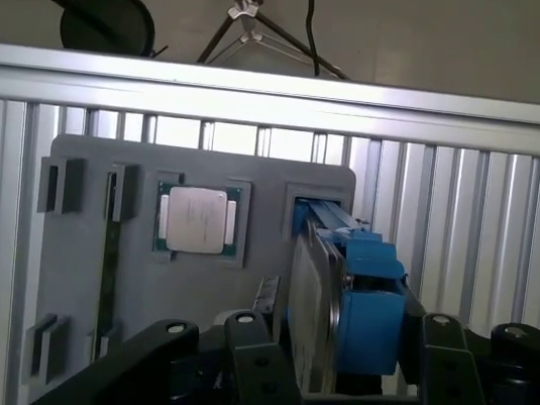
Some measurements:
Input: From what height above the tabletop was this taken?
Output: 28.0 cm.
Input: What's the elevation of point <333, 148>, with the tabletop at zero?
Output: 0.0 cm.
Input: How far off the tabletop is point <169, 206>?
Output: 2.0 cm.
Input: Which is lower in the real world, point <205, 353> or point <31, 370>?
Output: Point <31, 370>.
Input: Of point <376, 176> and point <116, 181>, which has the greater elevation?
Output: Point <116, 181>.
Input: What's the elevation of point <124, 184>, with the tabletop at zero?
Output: 2.7 cm.
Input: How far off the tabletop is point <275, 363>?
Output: 19.4 cm.
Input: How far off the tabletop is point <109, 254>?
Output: 1.7 cm.
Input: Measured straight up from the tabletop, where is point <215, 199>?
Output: 2.0 cm.
